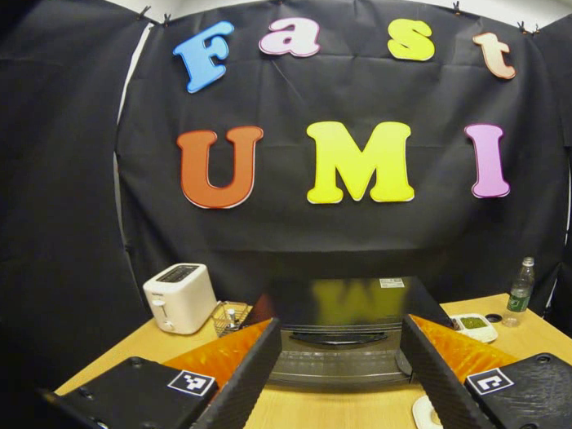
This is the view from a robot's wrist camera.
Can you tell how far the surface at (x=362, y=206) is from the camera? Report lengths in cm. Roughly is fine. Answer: around 75 cm
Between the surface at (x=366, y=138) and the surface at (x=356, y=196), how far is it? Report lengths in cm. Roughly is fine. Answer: around 21 cm
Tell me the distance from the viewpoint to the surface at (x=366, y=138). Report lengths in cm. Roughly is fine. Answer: around 75 cm
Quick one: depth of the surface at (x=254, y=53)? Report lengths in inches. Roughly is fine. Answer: around 31 in
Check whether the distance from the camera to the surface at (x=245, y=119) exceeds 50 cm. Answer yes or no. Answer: yes
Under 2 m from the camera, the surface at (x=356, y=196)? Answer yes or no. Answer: yes
